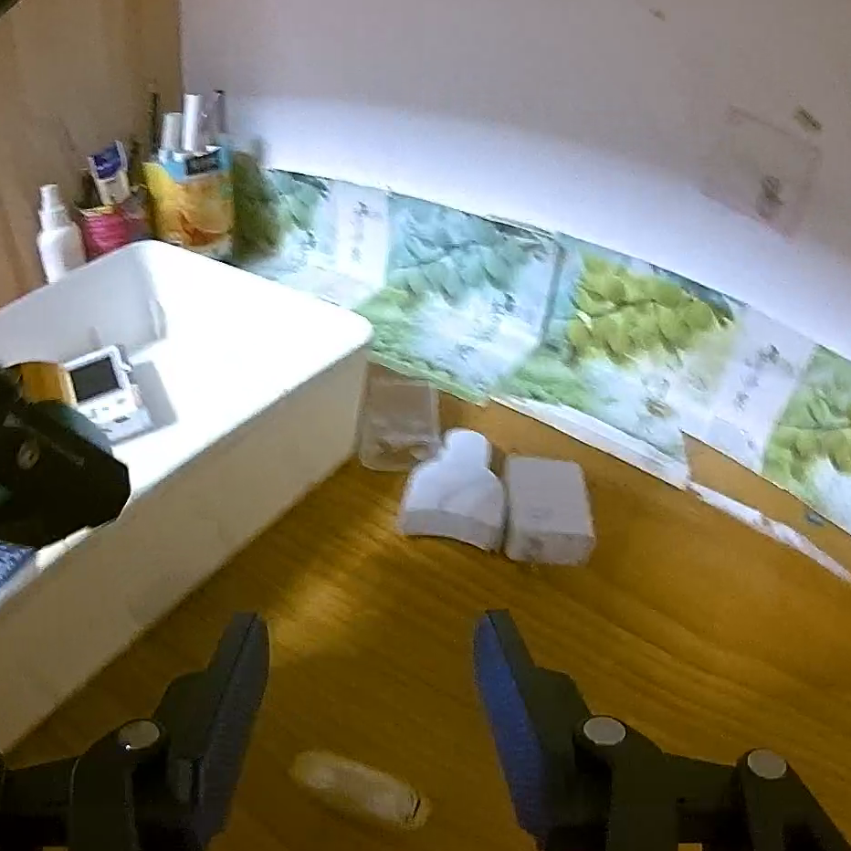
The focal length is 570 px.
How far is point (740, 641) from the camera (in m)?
0.260
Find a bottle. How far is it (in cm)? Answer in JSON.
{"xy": [62, 247], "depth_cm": 42.1}
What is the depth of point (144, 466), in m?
0.337
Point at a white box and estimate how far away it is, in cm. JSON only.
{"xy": [250, 375], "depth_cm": 39.3}
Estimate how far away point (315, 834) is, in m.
0.198
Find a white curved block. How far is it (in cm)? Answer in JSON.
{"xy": [453, 495], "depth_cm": 30.1}
